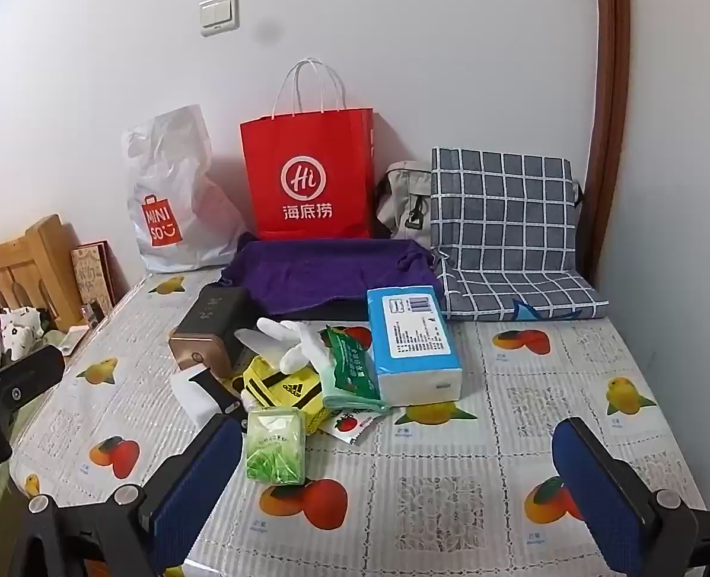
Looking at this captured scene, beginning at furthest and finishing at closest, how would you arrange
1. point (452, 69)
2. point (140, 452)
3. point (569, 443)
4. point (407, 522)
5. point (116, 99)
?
point (116, 99), point (452, 69), point (140, 452), point (407, 522), point (569, 443)

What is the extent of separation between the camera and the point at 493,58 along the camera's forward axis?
0.586 meters

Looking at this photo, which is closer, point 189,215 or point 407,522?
point 407,522

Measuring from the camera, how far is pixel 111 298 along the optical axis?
0.933m

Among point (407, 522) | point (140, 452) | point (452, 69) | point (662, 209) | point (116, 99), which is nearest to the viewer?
point (407, 522)

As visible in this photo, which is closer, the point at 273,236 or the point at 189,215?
the point at 189,215

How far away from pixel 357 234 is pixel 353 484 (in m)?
0.479

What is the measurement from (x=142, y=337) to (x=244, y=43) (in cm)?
60.1

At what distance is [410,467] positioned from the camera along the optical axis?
1.046ft

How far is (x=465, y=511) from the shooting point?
27.0 cm

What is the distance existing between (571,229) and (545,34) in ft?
1.369

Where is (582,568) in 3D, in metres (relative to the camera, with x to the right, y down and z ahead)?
(0.185, 0.236, 0.195)

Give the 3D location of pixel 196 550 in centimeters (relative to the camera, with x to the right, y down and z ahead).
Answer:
(-15.4, 23.2, 24.7)

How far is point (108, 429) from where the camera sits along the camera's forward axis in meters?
0.369

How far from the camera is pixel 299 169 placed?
64.1 centimetres

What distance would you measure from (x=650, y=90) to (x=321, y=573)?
857 millimetres

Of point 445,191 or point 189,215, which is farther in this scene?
point 189,215

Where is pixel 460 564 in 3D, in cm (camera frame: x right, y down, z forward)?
(8.0, 22.5, 22.8)

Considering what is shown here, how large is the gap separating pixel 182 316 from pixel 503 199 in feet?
1.906

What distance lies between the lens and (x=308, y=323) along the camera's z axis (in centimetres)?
53.2

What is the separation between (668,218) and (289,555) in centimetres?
72.1

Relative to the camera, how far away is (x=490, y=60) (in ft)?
1.933

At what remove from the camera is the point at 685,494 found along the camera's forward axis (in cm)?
21.2
